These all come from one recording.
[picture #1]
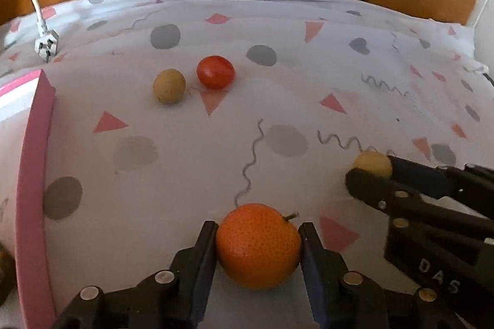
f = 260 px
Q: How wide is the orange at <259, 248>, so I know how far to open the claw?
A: 3.5 centimeters
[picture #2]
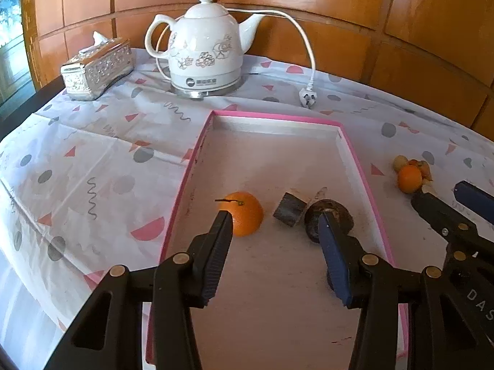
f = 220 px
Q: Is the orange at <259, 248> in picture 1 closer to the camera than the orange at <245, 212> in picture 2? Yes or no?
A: yes
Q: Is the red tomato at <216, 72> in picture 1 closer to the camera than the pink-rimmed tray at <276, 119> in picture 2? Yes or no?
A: yes
